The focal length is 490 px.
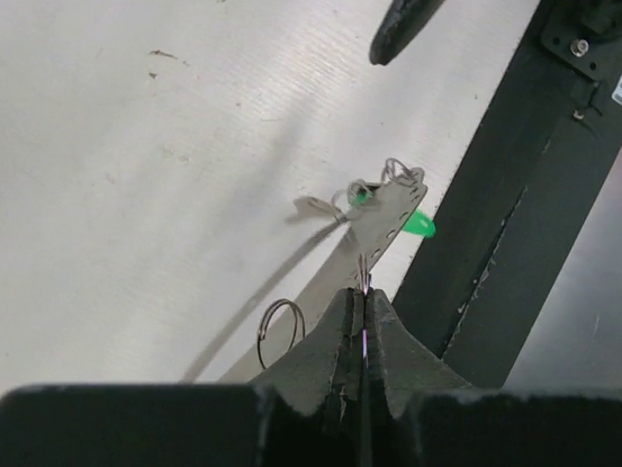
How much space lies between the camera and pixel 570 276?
0.410 meters

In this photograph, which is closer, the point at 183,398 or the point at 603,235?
the point at 183,398

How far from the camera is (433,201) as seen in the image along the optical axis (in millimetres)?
388

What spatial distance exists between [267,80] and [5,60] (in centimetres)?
17.0

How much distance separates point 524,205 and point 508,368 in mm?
144

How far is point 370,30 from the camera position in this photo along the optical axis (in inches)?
14.57

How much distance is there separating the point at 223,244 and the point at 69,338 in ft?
0.415

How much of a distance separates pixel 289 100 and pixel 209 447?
355mm

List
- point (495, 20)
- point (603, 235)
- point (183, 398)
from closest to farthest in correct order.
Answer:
point (183, 398)
point (495, 20)
point (603, 235)

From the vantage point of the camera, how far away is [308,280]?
1.260ft

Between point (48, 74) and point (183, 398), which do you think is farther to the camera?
point (48, 74)

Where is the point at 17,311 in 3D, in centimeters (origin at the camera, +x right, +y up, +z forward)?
(-20.3, -5.4, 36.4)

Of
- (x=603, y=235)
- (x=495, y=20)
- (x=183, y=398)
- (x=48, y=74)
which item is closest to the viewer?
(x=183, y=398)

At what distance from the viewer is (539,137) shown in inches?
15.48

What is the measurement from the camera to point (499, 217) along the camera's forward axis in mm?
396

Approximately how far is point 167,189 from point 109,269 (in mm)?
70

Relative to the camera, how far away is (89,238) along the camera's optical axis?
1.195 ft

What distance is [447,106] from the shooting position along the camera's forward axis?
38.2 centimetres

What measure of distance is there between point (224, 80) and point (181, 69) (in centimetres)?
3.0

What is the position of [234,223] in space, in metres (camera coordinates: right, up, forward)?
(-0.055, 0.007, 0.374)

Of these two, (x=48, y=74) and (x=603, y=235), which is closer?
(x=48, y=74)

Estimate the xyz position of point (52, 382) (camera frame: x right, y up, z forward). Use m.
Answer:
(-0.184, -0.107, 0.372)

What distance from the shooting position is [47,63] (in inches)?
13.80
